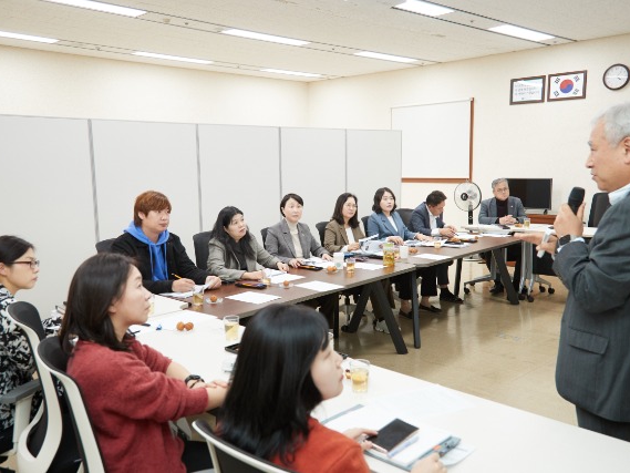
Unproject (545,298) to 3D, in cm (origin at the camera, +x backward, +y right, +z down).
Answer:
(-604, 259, 70)

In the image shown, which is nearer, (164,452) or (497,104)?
(164,452)

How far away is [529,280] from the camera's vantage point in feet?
20.1

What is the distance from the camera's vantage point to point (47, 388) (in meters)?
1.74

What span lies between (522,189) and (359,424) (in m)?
6.90

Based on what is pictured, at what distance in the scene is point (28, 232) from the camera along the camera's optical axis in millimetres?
4266

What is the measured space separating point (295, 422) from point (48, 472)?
113 centimetres

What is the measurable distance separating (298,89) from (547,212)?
5.49 meters

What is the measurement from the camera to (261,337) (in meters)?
1.14

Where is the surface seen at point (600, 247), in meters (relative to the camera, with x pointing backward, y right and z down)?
(-1.53, 0.82, 0.03)

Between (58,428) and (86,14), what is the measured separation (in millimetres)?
5186

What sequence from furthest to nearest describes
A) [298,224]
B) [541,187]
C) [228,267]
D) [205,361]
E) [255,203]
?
[541,187], [255,203], [298,224], [228,267], [205,361]

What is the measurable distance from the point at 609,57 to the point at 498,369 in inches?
199

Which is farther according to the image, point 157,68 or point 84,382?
point 157,68

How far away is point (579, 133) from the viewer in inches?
289

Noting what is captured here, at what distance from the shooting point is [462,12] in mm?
5742

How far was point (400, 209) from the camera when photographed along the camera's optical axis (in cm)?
643

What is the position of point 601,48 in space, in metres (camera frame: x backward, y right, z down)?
(-6.99, 3.73, -2.45)

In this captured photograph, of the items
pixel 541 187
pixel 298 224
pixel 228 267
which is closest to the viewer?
pixel 228 267

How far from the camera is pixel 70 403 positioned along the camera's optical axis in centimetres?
148

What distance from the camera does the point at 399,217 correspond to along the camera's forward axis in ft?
18.9

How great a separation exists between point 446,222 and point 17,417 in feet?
25.9

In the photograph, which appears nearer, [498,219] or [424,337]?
[424,337]
